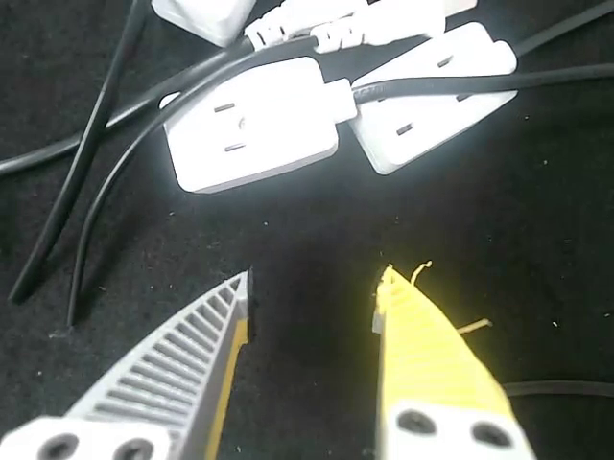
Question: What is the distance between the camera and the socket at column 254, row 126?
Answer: Approx. 13.1 centimeters.

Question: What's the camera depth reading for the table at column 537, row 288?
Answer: Approx. 15.5 centimeters.

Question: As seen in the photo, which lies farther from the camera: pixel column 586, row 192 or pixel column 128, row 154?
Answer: Pixel column 586, row 192.

